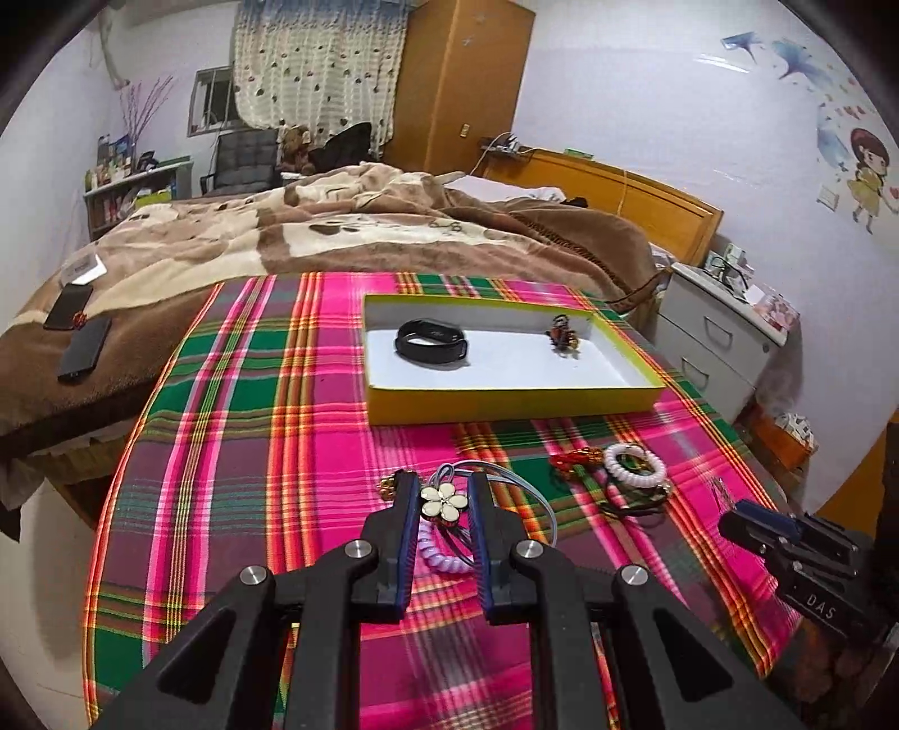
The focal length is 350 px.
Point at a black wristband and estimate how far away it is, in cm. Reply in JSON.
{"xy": [450, 346], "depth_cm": 30.3}
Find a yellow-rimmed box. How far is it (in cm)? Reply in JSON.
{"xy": [513, 376], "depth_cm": 31.5}
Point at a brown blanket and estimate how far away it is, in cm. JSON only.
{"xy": [372, 216], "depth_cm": 97.0}
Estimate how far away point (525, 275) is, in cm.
70.4
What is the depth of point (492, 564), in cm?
7.7
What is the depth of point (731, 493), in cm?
23.8
